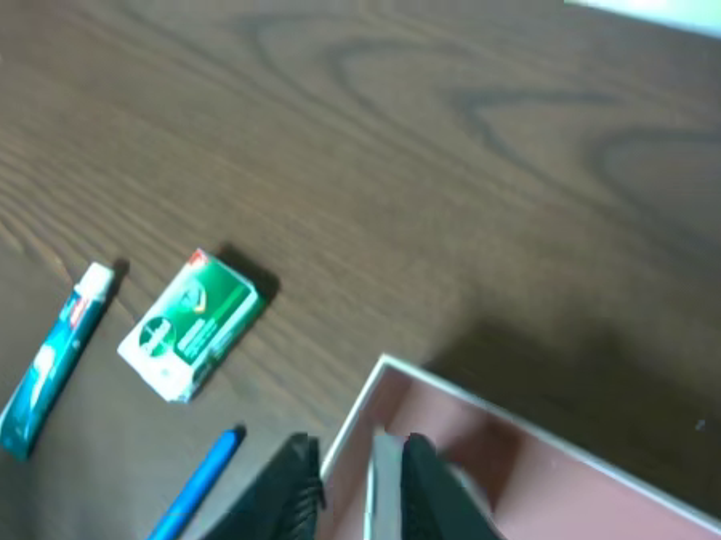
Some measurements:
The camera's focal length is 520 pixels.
To bring the tool in line with the green soap packet at (207, 306), nudge it left.
The camera depth at the green soap packet at (207, 306) is thirty-three centimetres.
